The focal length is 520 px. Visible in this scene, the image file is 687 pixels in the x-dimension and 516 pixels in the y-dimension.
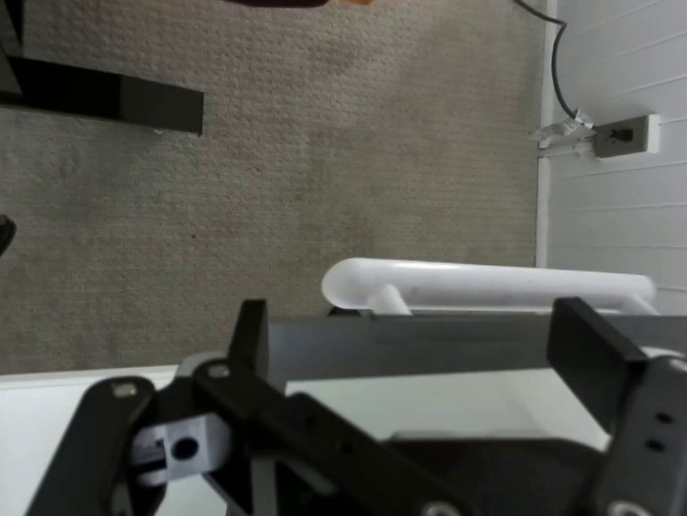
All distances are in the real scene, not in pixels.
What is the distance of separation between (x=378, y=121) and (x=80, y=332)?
2.398ft

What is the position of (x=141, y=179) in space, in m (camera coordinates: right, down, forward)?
(-0.370, -0.143, 0.939)

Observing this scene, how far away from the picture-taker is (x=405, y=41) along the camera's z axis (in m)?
1.160

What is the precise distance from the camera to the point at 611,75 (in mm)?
1193

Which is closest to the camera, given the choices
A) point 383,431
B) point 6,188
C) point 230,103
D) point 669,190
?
point 383,431

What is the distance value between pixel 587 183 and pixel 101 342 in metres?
1.111

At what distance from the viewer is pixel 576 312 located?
0.491 feet

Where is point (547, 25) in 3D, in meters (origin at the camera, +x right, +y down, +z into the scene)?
(0.500, -0.573, 1.335)

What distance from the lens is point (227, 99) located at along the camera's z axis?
0.997m

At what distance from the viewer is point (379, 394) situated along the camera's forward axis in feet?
0.970

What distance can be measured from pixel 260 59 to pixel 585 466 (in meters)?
1.042

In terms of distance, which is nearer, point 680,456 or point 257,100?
point 680,456

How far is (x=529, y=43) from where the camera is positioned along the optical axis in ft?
4.331

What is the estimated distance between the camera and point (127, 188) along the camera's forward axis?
0.930 meters

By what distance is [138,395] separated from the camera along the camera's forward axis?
10.4cm

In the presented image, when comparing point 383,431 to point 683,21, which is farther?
point 683,21

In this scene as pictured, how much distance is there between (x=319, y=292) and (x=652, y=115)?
0.760 metres

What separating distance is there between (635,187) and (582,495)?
1.249 meters

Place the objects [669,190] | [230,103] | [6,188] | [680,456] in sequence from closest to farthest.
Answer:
[680,456], [6,188], [230,103], [669,190]

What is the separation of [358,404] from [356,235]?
2.808ft

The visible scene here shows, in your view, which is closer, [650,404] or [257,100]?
[650,404]

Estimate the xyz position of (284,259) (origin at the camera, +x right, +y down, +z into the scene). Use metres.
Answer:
(-0.121, 0.002, 1.066)

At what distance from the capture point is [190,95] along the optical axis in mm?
876
